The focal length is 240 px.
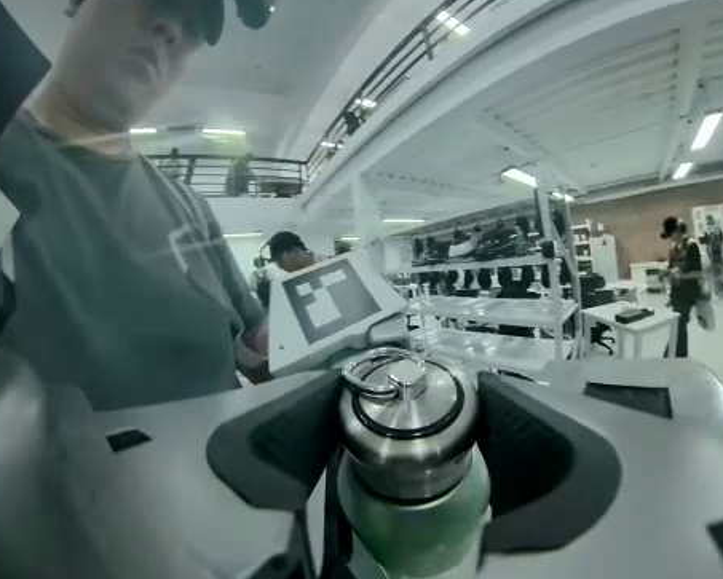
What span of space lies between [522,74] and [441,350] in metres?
2.414

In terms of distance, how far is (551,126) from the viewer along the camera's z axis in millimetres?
1860

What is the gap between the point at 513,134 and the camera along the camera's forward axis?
206.7 centimetres

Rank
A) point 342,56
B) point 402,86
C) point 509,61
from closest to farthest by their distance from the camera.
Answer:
point 509,61 < point 402,86 < point 342,56

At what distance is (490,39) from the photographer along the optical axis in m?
0.925

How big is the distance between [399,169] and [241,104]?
12.769ft

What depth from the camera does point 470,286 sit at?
2.501 m

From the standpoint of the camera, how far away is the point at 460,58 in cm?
115.9

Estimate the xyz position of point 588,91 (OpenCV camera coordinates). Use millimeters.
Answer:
(2027, -1826, 1142)

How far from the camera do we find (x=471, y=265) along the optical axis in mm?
1750

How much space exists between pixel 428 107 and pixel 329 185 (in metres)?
2.280

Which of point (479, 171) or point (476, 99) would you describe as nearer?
point (476, 99)

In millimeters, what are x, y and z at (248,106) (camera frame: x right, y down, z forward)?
(-2624, -3775, 4223)

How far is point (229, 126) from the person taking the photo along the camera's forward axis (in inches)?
190.40

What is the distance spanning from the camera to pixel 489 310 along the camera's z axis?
182.0 cm

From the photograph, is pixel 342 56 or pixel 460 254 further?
pixel 342 56

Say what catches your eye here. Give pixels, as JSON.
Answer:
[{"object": "small wire ring", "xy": [379, 374]}]

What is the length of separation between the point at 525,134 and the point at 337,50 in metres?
3.364
